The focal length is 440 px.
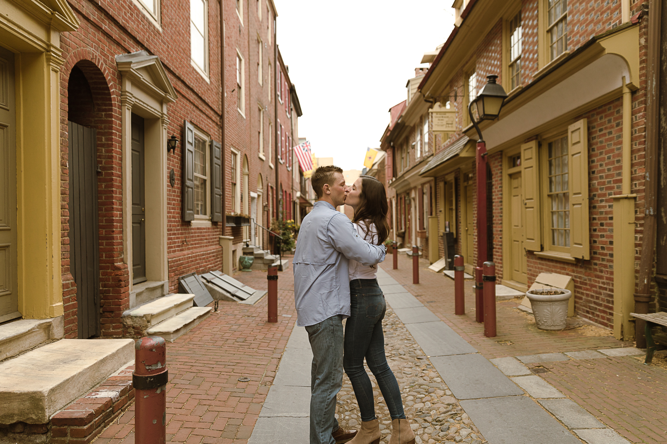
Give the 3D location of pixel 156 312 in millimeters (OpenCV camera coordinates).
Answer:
(-2212, 1132, 5438)

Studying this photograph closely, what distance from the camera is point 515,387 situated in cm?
385

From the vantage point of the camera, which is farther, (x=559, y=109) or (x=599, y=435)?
(x=559, y=109)

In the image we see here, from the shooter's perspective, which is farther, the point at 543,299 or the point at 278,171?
the point at 278,171

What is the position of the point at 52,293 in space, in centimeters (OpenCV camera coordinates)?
(-259, 67, 403)

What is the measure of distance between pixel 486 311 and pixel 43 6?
18.7ft

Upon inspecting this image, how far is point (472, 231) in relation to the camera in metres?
11.7

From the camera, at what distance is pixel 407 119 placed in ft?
63.9

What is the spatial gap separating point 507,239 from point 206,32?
7773 millimetres

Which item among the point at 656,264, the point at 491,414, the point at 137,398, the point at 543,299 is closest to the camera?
the point at 137,398

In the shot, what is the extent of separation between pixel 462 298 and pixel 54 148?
5.77 meters

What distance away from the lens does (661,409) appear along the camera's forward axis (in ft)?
10.9

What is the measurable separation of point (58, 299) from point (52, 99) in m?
1.87

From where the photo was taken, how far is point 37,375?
10.1 feet

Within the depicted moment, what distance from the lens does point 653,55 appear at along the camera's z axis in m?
4.73

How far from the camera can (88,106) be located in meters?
5.37

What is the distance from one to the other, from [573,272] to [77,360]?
6.38 m

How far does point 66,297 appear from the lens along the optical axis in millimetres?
4324

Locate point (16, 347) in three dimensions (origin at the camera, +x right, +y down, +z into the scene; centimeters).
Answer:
(-255, 101, 350)

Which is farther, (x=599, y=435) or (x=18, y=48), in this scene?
(x=18, y=48)

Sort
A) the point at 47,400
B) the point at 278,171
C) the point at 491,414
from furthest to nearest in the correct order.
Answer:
the point at 278,171 → the point at 491,414 → the point at 47,400

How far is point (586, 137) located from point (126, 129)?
6129 mm

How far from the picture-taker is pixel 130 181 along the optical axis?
18.9 feet
